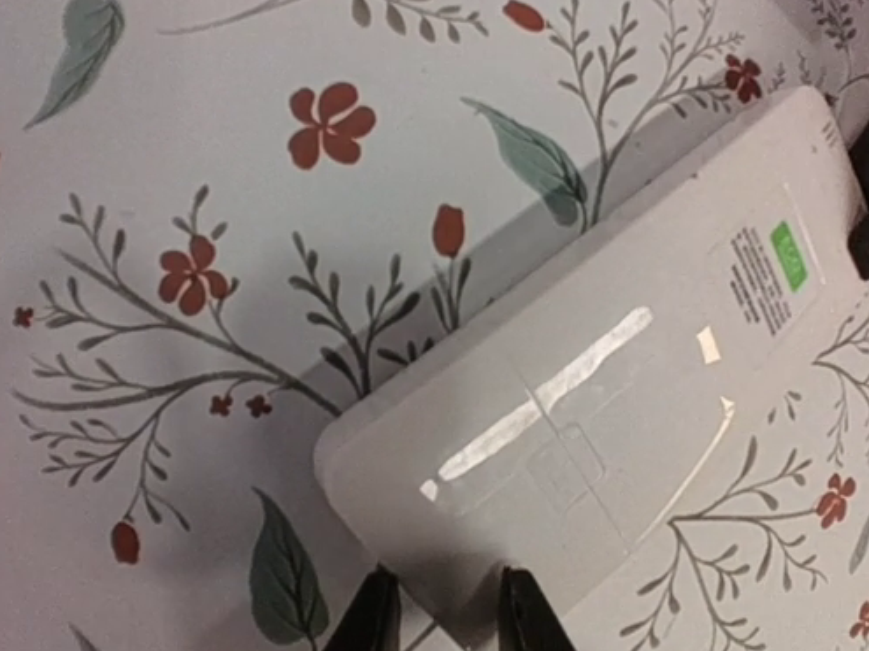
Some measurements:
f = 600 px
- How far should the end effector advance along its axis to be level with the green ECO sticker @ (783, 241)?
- 4.5 centimeters.
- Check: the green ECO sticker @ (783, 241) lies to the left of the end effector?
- No.
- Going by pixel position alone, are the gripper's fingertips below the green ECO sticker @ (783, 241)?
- Yes.
